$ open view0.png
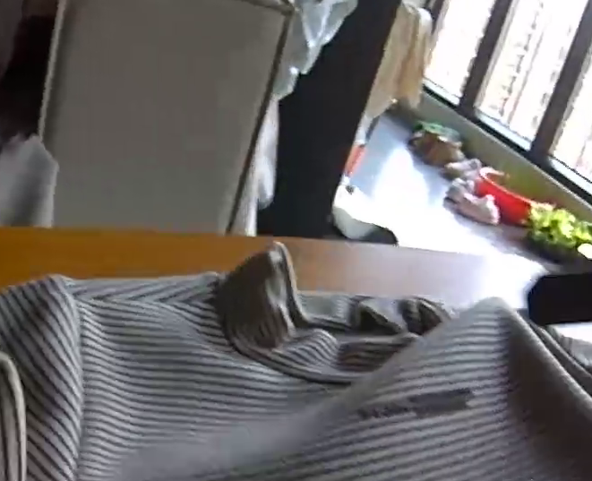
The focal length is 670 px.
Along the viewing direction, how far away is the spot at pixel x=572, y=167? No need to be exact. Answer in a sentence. The z-distance from the camera to the spot at pixel x=572, y=167 is 110 inches.
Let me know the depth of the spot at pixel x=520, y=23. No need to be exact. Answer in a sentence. From the lens, the spot at pixel x=520, y=23 is about 126 inches away.
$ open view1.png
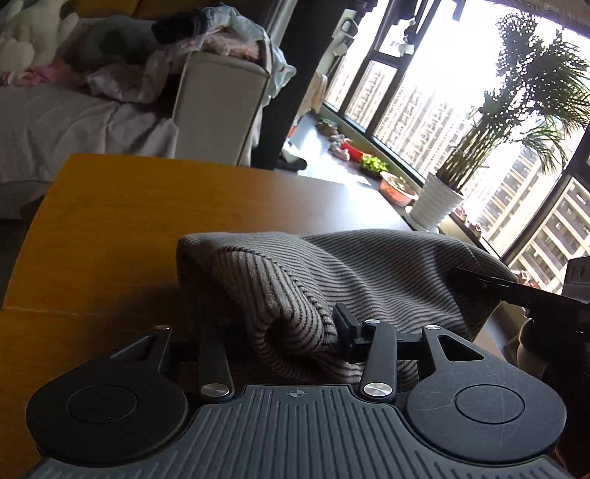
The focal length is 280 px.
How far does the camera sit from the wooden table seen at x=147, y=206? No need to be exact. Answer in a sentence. As far as I can tell, the wooden table seen at x=147, y=206 is 11 inches from the camera.
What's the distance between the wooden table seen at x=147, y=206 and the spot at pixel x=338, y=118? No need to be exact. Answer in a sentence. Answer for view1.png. The distance from the wooden table seen at x=147, y=206 to the spot at pixel x=338, y=118 is 135 inches.
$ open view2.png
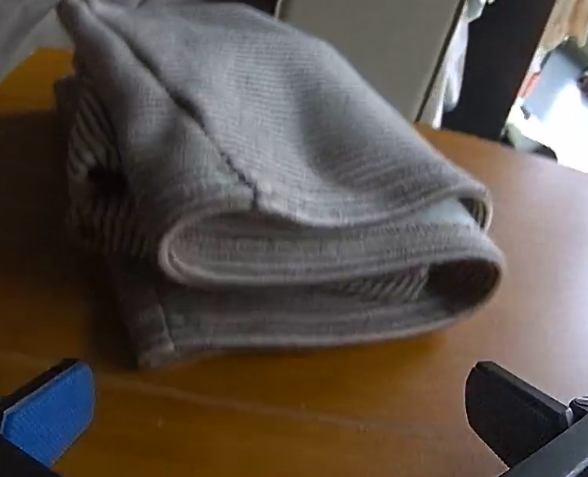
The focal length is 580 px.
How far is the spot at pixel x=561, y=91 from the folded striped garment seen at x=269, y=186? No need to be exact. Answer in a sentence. The distance from the spot at pixel x=561, y=91 to the folded striped garment seen at x=269, y=186 is 113 inches.
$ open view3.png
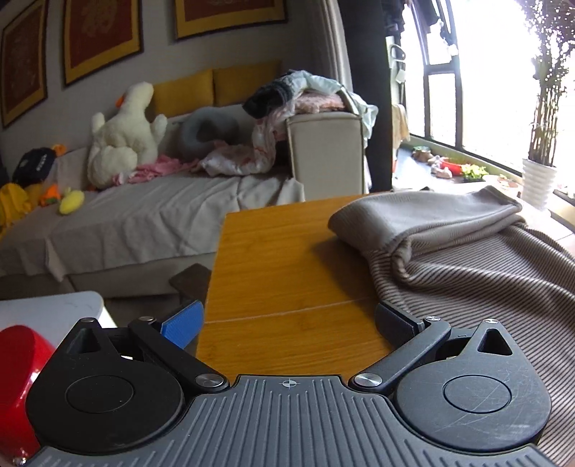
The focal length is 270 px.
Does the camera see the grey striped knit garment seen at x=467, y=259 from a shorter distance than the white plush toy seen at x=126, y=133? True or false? true
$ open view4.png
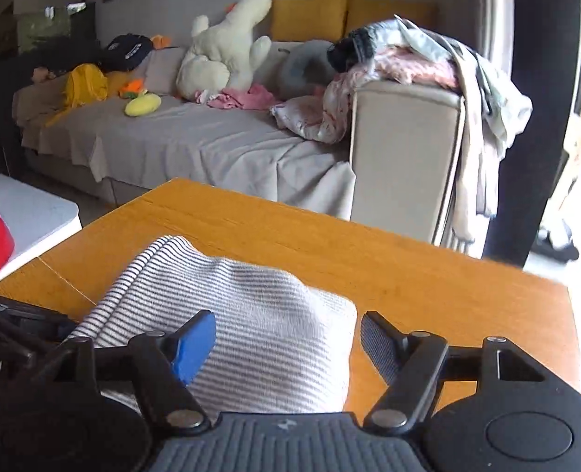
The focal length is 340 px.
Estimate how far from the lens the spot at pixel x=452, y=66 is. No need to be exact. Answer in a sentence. The camera is separated from the spot at pixel x=452, y=66 by 26 inches.
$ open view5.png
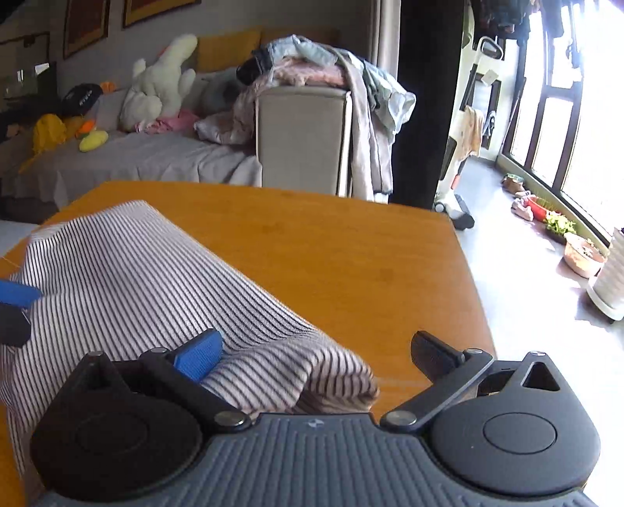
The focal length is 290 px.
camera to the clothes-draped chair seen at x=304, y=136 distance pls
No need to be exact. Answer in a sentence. The depth of the clothes-draped chair seen at x=304, y=136 is 27 inches.
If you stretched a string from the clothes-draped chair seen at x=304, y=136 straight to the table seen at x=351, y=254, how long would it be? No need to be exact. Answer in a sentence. The table seen at x=351, y=254 lies at a distance from the clothes-draped chair seen at x=304, y=136 of about 21 inches.
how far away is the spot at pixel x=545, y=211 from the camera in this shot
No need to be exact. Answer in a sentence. The z-distance from the camera to the spot at pixel x=545, y=211 is 66 inches.
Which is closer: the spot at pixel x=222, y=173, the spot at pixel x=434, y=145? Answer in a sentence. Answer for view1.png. Weighing the spot at pixel x=222, y=173 against the spot at pixel x=434, y=145 for camera distance, the nearer is the spot at pixel x=222, y=173.
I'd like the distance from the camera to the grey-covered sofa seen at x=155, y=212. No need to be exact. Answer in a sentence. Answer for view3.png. Seen from the camera, the grey-covered sofa seen at x=155, y=212 lies at a depth of 33 inches.
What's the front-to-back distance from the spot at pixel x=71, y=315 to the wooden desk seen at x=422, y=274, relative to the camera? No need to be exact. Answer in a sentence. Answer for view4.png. The range offset of the wooden desk seen at x=422, y=274 beyond the spot at pixel x=71, y=315 is 3 inches.
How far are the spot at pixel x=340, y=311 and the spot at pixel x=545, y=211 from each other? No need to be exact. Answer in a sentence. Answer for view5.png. Taking depth into account, the spot at pixel x=340, y=311 and the spot at pixel x=545, y=211 are 91 inches apart.
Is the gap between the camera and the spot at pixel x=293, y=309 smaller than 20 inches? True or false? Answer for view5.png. true
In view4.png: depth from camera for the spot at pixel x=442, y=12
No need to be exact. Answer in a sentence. The camera sees the spot at pixel x=442, y=12 at a depth of 45 inches.
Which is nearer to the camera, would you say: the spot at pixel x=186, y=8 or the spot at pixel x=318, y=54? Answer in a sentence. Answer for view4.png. Comparing how far the spot at pixel x=186, y=8 and the spot at pixel x=318, y=54 are from the camera, the nearer is the spot at pixel x=318, y=54.
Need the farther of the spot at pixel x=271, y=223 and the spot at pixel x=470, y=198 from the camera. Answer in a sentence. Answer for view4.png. Comparing the spot at pixel x=271, y=223 with the spot at pixel x=470, y=198, the object at greater depth is the spot at pixel x=470, y=198.
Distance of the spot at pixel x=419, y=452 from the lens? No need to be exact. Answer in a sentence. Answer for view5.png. The z-distance from the camera to the spot at pixel x=419, y=452 is 2 inches.
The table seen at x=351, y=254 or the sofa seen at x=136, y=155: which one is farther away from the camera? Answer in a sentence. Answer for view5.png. Of the table seen at x=351, y=254 and the sofa seen at x=136, y=155, the one sitting further away is the sofa.
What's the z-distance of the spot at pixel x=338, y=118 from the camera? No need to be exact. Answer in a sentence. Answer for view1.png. Seen from the camera, the spot at pixel x=338, y=118 lies at a depth of 128 inches.
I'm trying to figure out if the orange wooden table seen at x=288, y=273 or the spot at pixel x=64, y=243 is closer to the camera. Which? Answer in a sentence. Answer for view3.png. Of the orange wooden table seen at x=288, y=273 and the spot at pixel x=64, y=243, the camera is closer to the orange wooden table seen at x=288, y=273.
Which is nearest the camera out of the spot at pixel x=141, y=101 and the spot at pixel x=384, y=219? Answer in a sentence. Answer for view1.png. Of the spot at pixel x=141, y=101 and the spot at pixel x=384, y=219, the lower depth value goes to the spot at pixel x=384, y=219.
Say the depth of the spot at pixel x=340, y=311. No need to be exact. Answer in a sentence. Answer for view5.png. The camera sees the spot at pixel x=340, y=311 at a depth of 8 inches.
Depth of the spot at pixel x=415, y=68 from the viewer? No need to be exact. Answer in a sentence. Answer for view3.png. The camera is separated from the spot at pixel x=415, y=68 by 114 inches.
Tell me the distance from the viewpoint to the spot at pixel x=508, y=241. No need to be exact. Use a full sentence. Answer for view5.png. The camera's distance to the spot at pixel x=508, y=241 comes out to 57 inches.
